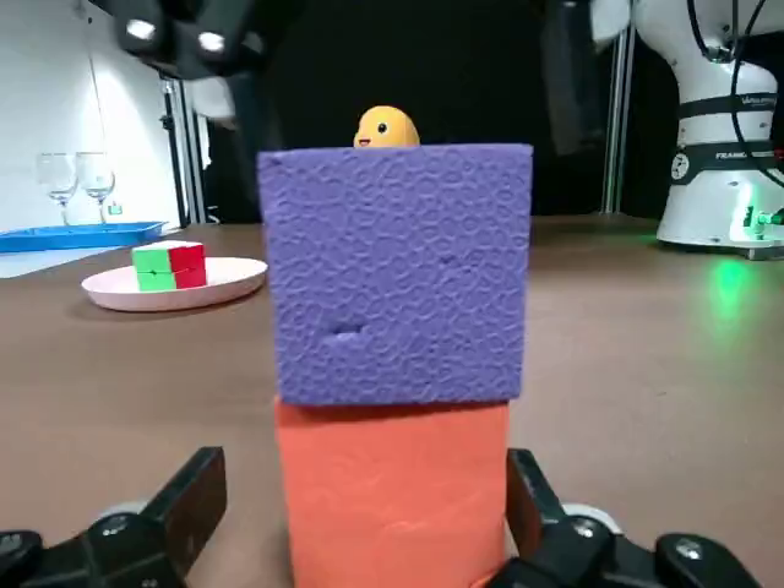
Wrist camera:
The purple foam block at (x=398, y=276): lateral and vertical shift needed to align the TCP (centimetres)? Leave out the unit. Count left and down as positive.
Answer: [-1.0, -6.2]
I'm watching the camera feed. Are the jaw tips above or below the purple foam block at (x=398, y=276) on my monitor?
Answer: below
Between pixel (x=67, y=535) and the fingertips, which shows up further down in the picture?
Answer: pixel (x=67, y=535)
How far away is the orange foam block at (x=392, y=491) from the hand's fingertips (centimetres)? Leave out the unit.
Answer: 3.2
